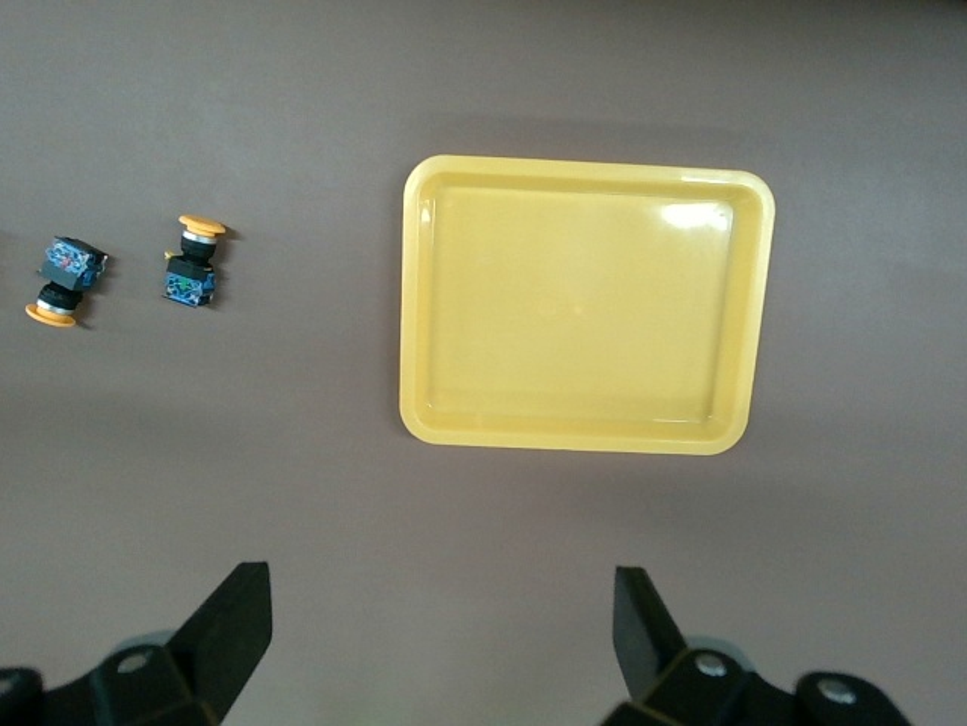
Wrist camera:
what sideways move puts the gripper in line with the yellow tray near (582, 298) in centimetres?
right: 10.6 centimeters
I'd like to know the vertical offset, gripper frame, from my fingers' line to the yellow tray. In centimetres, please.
up: 7.7 centimeters
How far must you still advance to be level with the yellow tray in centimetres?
40.9 centimeters
